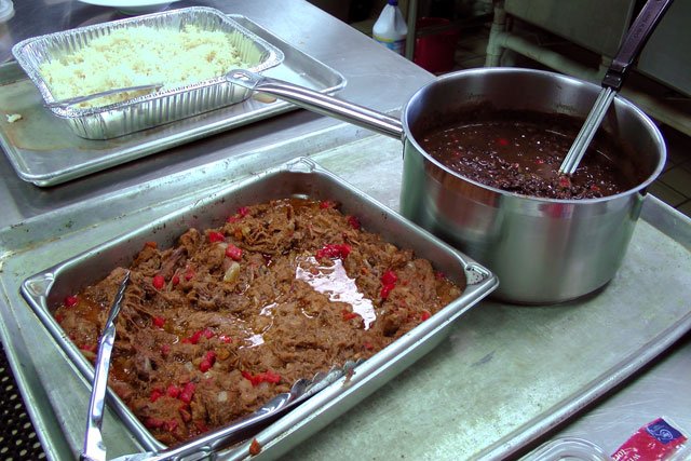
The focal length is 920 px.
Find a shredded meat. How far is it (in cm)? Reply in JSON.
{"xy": [253, 312], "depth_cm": 77.7}
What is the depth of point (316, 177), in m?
0.878
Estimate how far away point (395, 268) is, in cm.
80.2
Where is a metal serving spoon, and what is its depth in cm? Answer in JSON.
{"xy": [99, 94], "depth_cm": 96.1}
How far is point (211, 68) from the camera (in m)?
1.069
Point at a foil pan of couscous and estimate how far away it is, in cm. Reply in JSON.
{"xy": [144, 63], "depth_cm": 105.6}
